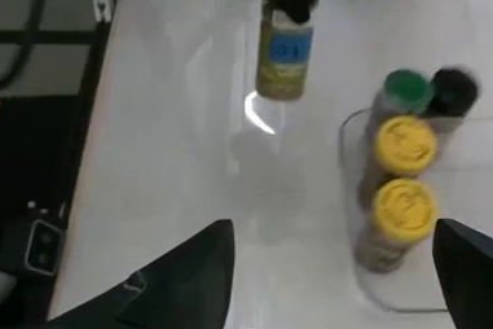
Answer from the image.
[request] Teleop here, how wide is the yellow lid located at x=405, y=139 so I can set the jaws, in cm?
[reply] 4.8 centimeters
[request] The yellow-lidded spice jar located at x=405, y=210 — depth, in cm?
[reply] 31.5 centimeters
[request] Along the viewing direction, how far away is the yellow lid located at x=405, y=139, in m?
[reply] 0.342 meters
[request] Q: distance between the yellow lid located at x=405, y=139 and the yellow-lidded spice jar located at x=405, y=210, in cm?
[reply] 6.2 centimeters
